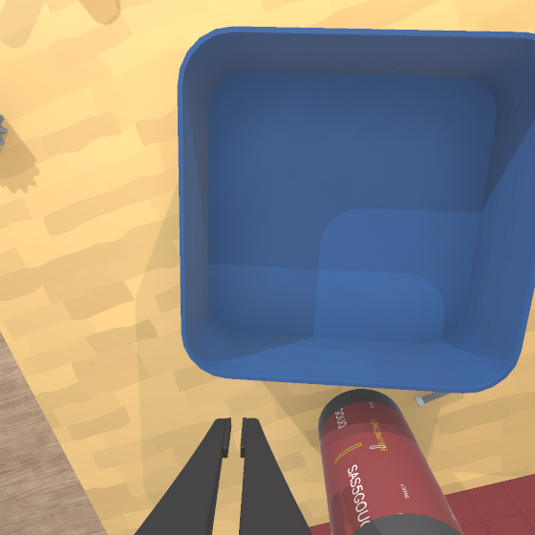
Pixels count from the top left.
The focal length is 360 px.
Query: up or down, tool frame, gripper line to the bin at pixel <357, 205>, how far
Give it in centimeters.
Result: 7.5 centimeters up.
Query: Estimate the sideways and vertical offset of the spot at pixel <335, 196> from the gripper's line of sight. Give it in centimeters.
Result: 5.3 centimeters to the right / 8.0 centimeters up.
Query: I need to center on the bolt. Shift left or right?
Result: Right.
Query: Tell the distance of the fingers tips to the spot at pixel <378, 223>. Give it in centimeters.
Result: 14.1 centimeters.
